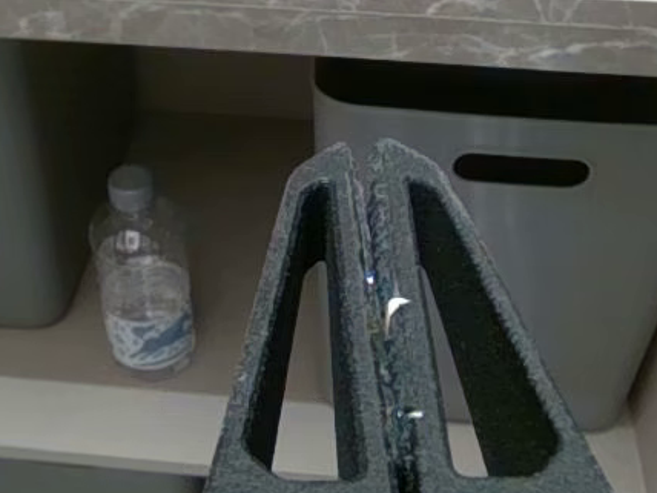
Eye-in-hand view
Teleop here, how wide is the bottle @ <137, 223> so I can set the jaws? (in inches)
2.6 in

